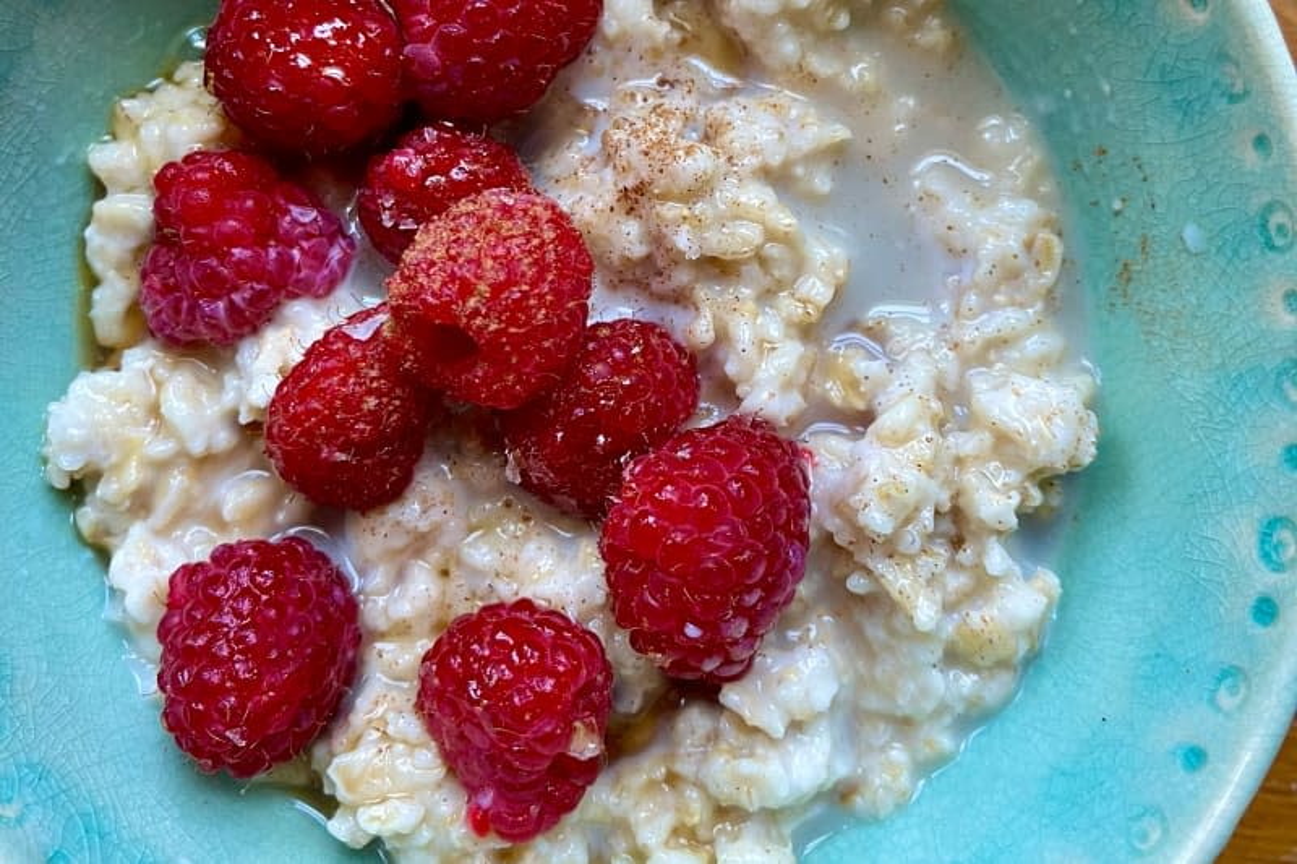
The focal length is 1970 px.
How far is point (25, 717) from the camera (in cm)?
19.2
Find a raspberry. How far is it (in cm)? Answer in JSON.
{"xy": [707, 545], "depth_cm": 17.5}
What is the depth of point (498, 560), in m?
0.193
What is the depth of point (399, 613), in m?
0.193
